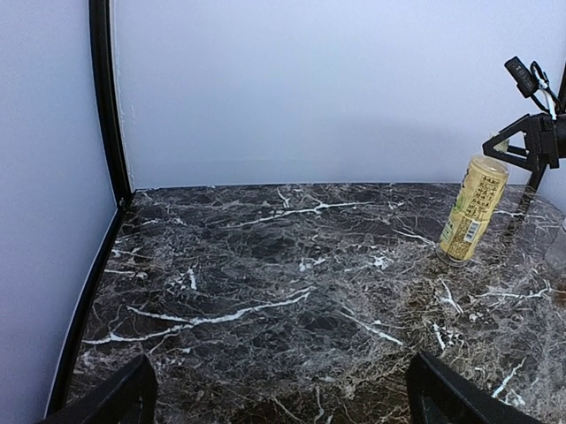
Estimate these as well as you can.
Find the distance between the spot at (263, 361) and the camera. [cm] -> 28.7
What's the camera's distance to the spot at (325, 12) in cm? -> 46.4
From the camera's viewpoint, is the spot at (161, 410) closer in than the spot at (99, 336)? Write 1 for yes and 0 for no. -> 1
What's nearer the camera in this picture, the spot at (121, 306) or the spot at (390, 283)? -> spot at (121, 306)
At what distance from the camera does the spot at (426, 263) appear in cm? -> 42.2
